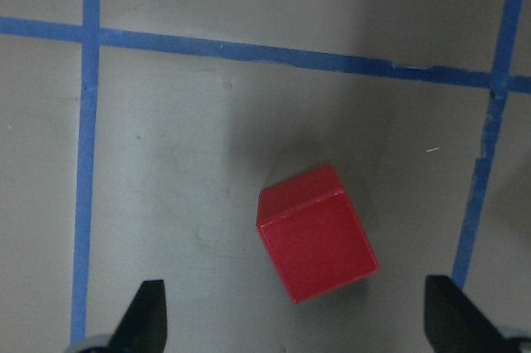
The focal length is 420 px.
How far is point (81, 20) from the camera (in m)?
0.243
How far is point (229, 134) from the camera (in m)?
0.254
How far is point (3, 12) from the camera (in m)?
0.244
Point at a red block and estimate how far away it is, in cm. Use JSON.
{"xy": [314, 238], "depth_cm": 21.1}
